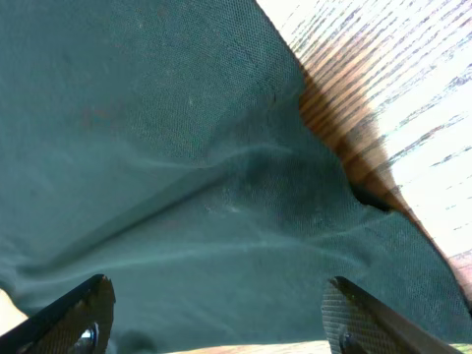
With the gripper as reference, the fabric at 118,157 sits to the left.
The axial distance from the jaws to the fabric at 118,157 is 0.12m.
